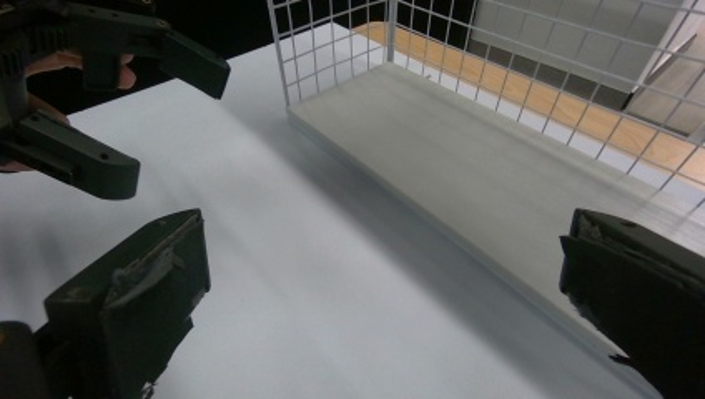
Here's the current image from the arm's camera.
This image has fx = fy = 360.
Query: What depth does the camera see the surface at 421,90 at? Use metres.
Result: About 0.398m from the camera.
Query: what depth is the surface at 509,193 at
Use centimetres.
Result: About 29.1cm from the camera.
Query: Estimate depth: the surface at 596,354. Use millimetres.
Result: The depth is 217mm.
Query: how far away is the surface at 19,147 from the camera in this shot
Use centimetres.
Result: The depth is 13.2cm.
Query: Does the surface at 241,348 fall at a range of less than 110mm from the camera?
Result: no
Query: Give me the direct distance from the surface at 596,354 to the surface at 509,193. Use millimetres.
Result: It's about 125mm.
